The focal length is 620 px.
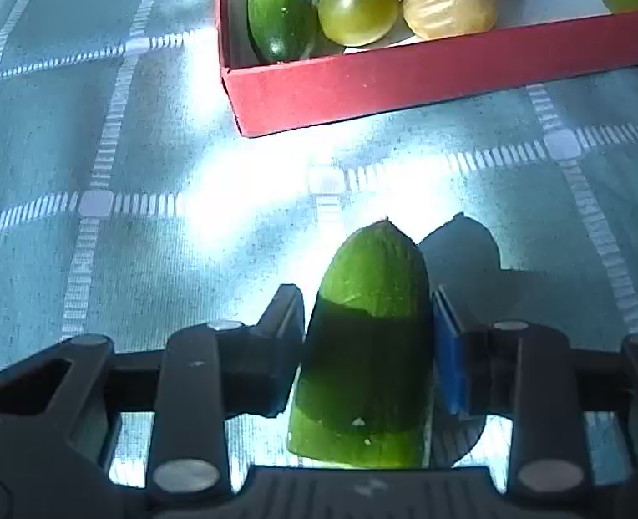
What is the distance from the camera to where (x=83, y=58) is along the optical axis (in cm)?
29.0

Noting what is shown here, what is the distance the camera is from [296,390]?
137mm

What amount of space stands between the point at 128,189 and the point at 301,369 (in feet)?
0.424

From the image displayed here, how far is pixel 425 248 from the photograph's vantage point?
0.207m

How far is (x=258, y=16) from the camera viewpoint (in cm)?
24.4

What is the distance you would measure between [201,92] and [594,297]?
18.1cm

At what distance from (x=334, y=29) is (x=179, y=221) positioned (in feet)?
0.337

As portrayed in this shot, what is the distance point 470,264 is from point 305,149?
79 mm

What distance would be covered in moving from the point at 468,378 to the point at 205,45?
0.760ft

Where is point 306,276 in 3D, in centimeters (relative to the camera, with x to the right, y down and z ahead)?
(-0.4, 0.6, 20.6)

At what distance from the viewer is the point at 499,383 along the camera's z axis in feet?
0.335

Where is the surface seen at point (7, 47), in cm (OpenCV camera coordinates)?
(-18.0, -11.2, 30.7)

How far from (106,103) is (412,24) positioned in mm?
141

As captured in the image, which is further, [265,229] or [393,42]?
[393,42]

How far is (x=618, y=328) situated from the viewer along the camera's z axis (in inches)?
6.99

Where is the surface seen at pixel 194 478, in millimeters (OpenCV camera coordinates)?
(-14, 25, 67)

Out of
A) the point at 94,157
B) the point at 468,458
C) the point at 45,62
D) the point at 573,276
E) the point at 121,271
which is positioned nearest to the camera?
the point at 468,458

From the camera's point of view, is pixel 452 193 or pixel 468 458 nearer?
pixel 468 458

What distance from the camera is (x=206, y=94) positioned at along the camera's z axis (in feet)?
0.863

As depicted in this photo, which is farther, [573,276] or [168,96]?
[168,96]

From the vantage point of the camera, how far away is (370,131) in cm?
23.9

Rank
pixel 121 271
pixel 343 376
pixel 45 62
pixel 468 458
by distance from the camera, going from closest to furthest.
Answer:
pixel 343 376 < pixel 468 458 < pixel 121 271 < pixel 45 62

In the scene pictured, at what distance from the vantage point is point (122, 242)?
0.219 meters
